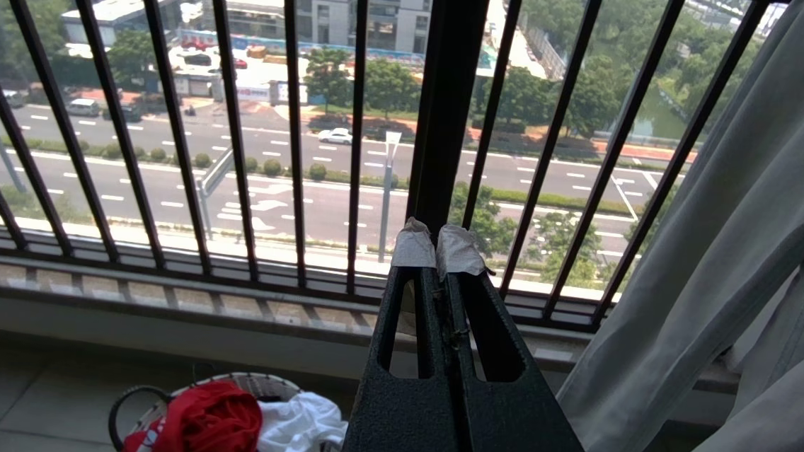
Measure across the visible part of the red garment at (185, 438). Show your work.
Physical size ≈ 22.3 cm
Edges: (125, 439), (257, 438)
Size in pixels = √((257 - 125)² + (439 - 438)²) = 132 px
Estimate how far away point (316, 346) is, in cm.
121.4
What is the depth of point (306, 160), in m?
1.021
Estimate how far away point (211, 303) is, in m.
1.201
